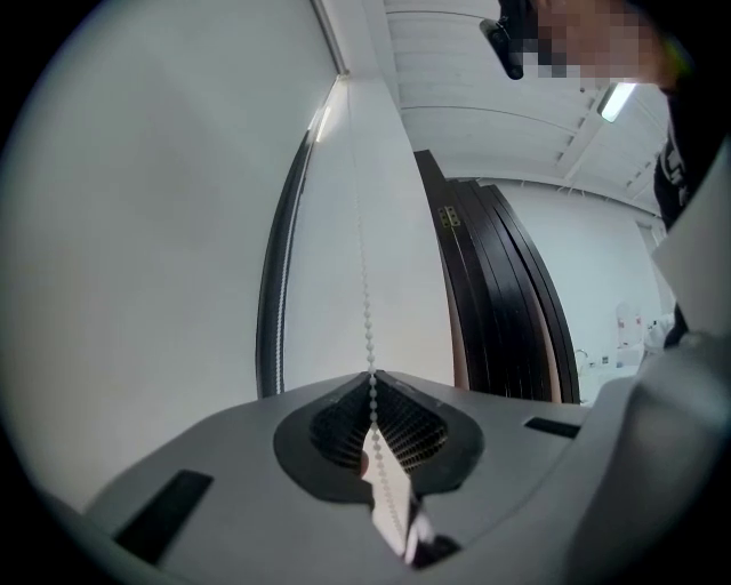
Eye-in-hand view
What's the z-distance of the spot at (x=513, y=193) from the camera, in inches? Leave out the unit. 51.8
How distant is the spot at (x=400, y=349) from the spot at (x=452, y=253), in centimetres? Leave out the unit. 19.8
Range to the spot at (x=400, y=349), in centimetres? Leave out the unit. 21.4
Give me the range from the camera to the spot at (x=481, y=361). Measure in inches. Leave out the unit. 9.4
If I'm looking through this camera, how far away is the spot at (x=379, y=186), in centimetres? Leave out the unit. 28.6
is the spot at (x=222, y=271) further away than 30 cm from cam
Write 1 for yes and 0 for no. 0
